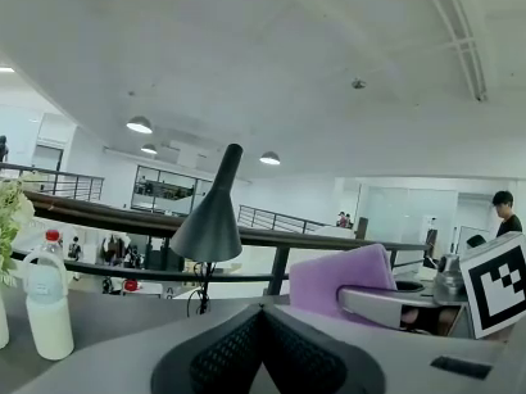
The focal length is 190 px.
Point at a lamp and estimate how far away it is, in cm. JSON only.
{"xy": [212, 225], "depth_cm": 36.2}
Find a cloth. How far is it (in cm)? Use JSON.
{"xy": [338, 274], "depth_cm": 20.9}
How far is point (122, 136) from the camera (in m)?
4.938
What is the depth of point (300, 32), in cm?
207.9
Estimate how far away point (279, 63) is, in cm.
273.3
